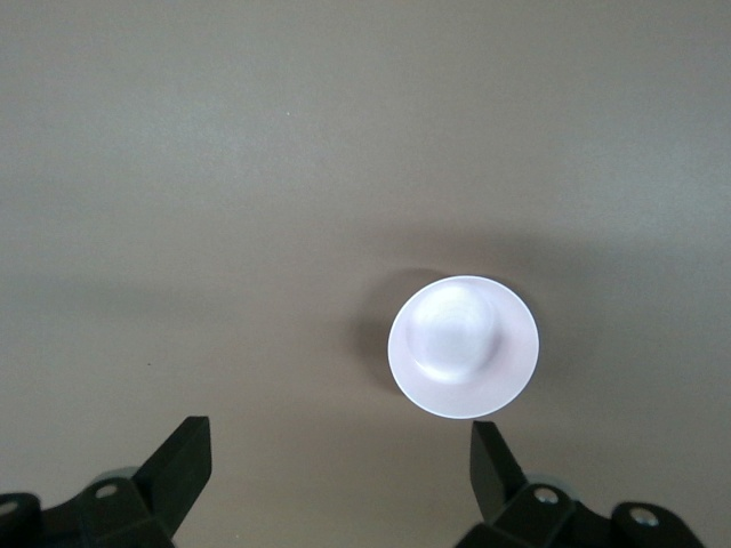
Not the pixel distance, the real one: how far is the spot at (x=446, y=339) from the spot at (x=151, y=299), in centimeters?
26.5 cm
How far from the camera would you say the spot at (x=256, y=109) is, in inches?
14.2 in
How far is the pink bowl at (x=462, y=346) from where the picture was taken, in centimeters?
39.6 cm
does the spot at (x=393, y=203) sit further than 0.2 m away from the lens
yes
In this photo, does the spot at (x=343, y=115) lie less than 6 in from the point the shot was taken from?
no
